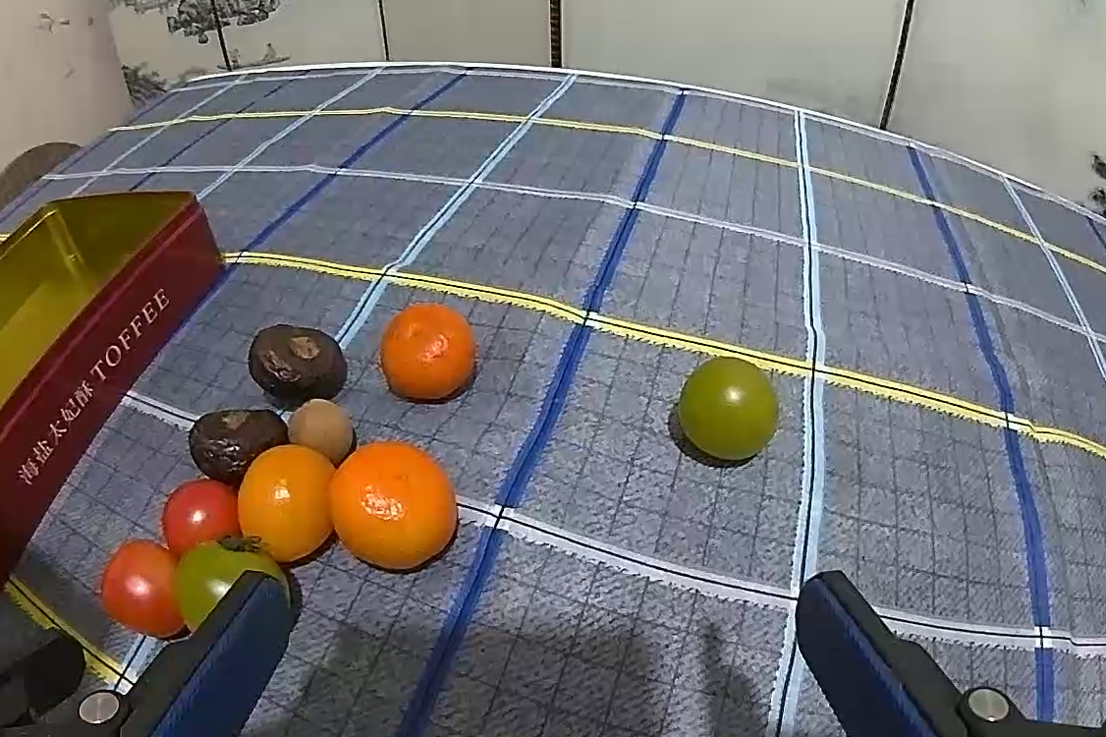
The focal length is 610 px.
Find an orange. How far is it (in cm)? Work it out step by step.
Location: (396, 511)
Edge pixels: (392, 441), (392, 569)
Size in pixels = 569 − 441 = 128 px
Physical size ≈ 3.9 cm
Distance = focal length × physical size / size in pixels = 610 × 3.9 / 128 = 18.6 cm
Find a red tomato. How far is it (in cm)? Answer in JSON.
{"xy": [139, 577], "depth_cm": 15.6}
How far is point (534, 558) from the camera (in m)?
0.189
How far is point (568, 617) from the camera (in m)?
0.176
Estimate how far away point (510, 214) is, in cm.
33.1
